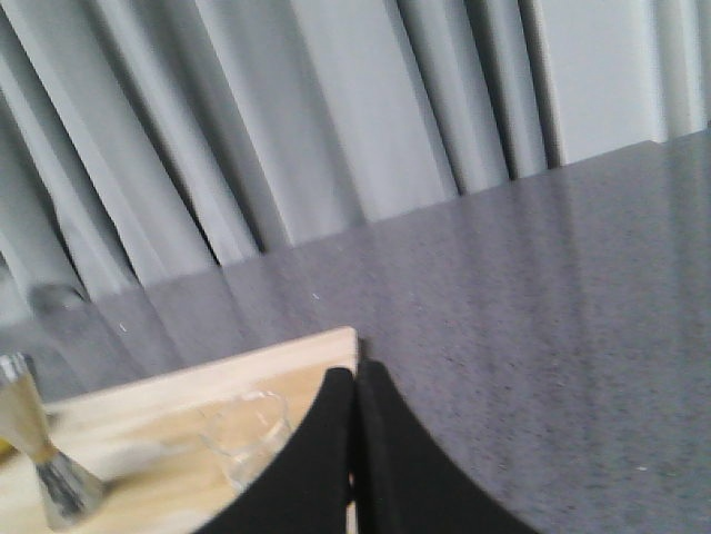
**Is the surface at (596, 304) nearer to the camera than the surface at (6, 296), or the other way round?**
the surface at (596, 304)

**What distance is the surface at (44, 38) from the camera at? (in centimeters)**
66.2 cm

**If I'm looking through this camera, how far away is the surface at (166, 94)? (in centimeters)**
70.1 cm

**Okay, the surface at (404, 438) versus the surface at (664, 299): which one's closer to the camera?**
the surface at (404, 438)

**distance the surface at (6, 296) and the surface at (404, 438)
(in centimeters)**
93.0 cm

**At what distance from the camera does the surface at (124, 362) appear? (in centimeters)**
60.7 cm

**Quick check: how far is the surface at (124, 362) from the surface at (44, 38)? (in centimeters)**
40.2 cm

